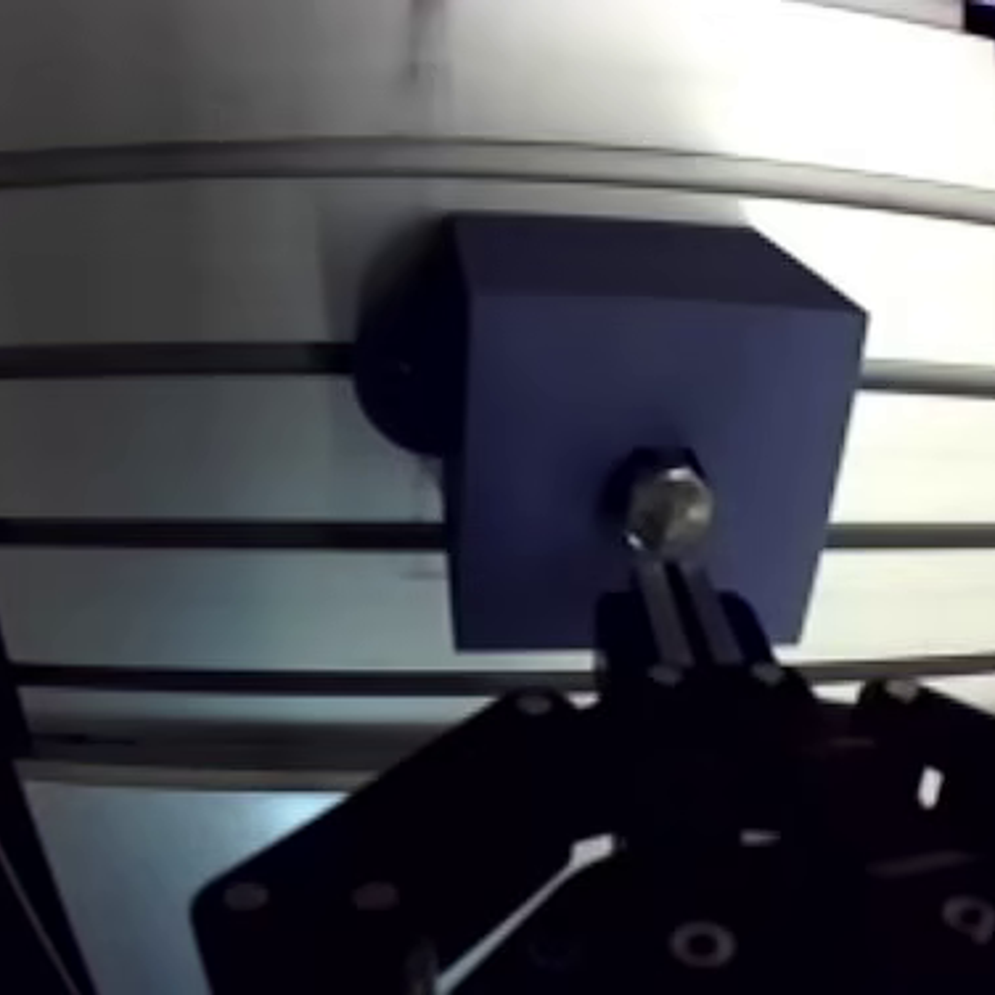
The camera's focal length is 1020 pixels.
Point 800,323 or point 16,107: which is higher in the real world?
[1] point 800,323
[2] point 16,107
1
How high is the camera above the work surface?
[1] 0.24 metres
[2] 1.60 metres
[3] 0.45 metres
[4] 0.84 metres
1
